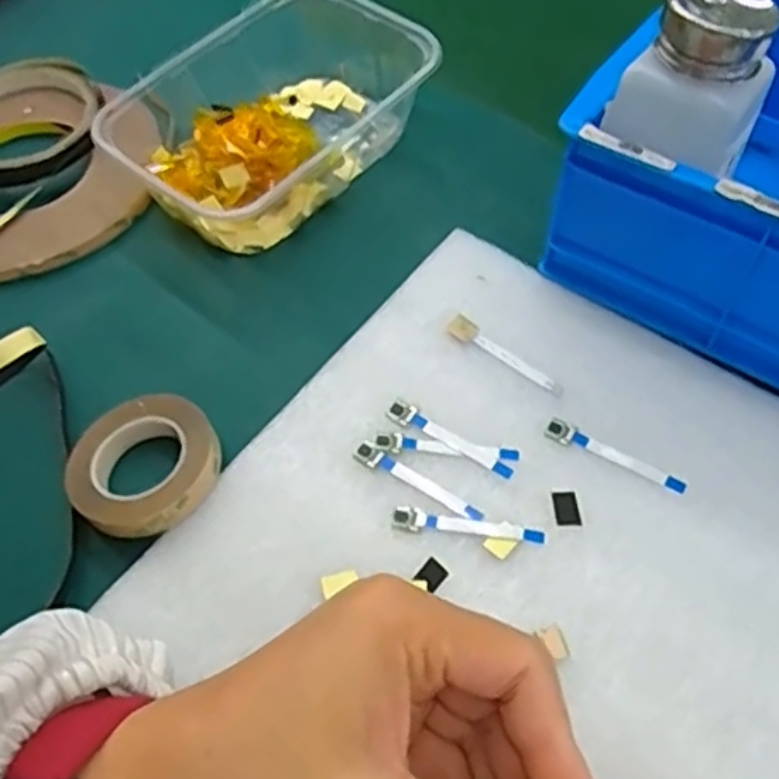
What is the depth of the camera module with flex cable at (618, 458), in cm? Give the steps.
Endpoints: (547, 424), (683, 492)
Real size ≈ 6.3 cm
Size in the image = √((683 − 547)² + (492 − 424)²) = 152 px
Focal length ≈ 800 px
Distance from the camera = focal length × real size / size in the image = 800 × 6.3 / 152 = 33.2 cm
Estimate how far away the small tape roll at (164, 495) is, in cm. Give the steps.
Endpoints: (65, 468), (221, 467)
Real size ≈ 6.6 cm
Size in the image = √((221 − 65)² + (468 − 467)²) = 156 px
Distance from the camera = focal length × real size / size in the image = 800 × 6.6 / 156 = 33.8 cm
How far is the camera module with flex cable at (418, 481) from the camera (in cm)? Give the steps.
Endpoints: (358, 446), (476, 520)
Real size ≈ 5.8 cm
Size in the image = √((476 − 358)² + (520 − 446)²) = 139 px
Distance from the camera = focal length × real size / size in the image = 800 × 5.8 / 139 = 33.4 cm
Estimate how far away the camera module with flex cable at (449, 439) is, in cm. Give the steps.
Endpoints: (387, 412), (512, 468)
Real size ≈ 5.8 cm
Size in the image = √((512 − 387)² + (468 − 412)²) = 137 px
Distance from the camera = focal length × real size / size in the image = 800 × 5.8 / 137 = 33.9 cm
